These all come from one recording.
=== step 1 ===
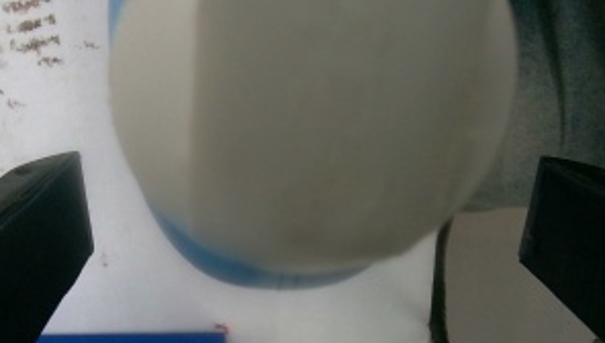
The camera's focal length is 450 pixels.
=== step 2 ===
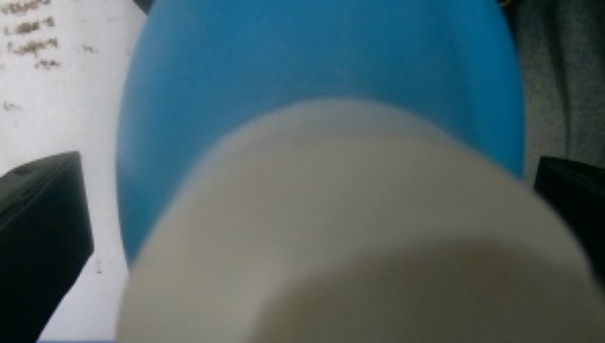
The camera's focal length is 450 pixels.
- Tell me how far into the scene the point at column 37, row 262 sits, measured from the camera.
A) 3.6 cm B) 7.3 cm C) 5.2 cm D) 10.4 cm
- B) 7.3 cm
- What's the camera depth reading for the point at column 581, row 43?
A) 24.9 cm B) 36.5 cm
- B) 36.5 cm
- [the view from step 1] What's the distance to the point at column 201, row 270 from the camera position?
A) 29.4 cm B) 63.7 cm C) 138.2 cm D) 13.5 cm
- A) 29.4 cm
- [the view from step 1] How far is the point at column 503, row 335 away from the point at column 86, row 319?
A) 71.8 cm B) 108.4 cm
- B) 108.4 cm
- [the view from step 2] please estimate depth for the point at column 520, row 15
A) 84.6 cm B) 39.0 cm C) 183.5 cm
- B) 39.0 cm
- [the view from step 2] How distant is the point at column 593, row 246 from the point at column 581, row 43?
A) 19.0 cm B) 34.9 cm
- B) 34.9 cm
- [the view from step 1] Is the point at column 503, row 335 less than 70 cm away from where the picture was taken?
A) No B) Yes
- A) No
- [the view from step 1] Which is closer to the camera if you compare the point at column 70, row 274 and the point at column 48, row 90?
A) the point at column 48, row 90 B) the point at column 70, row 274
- B) the point at column 70, row 274
